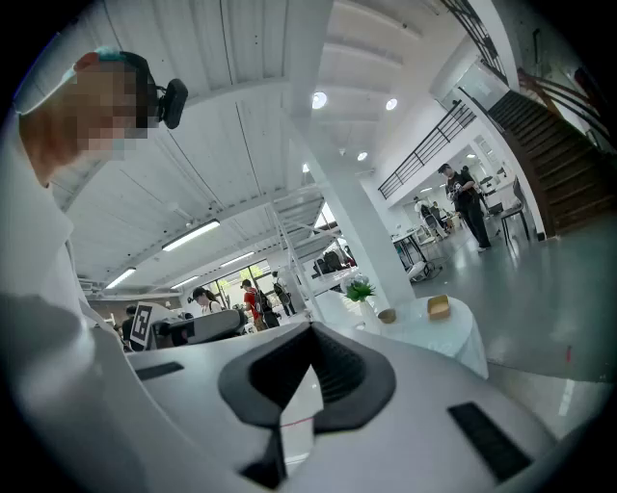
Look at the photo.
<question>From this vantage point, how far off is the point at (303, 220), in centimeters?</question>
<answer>That's 195.3 cm.</answer>
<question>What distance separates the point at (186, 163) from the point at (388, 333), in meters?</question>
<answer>About 2.493 m.</answer>
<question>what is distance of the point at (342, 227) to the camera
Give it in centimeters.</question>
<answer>It's about 114.5 cm away.</answer>
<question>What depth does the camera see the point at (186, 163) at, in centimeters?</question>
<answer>It's roughly 128.2 cm from the lens.</answer>
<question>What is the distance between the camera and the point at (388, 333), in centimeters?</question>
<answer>Its depth is about 65.4 cm.</answer>
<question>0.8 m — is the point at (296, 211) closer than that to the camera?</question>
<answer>no</answer>
